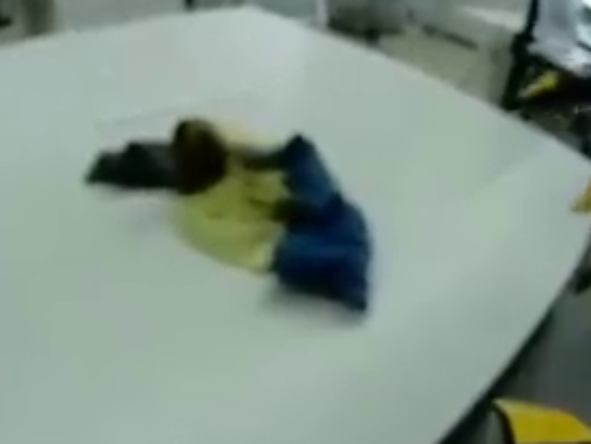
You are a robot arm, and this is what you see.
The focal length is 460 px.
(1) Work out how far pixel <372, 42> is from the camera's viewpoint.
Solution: The depth is 366.3 cm.
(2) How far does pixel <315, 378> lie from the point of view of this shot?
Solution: Around 34.2 cm.
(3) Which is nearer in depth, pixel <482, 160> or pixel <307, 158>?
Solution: Looks like pixel <307, 158>.
